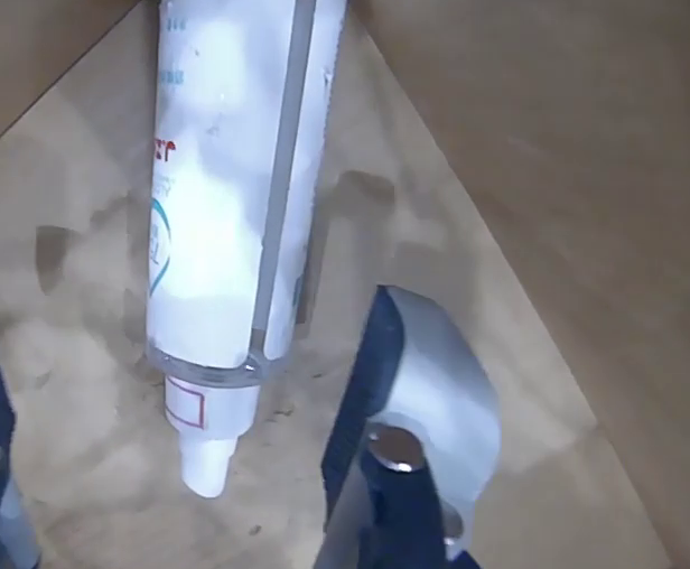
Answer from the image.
foreground pick, the tube @ <227, 170> vs point <115, 190> - The tube @ <227, 170>
point <62, 540> depth estimate - 18.9 cm
distance camera to point <74, 112> - 13.8 cm
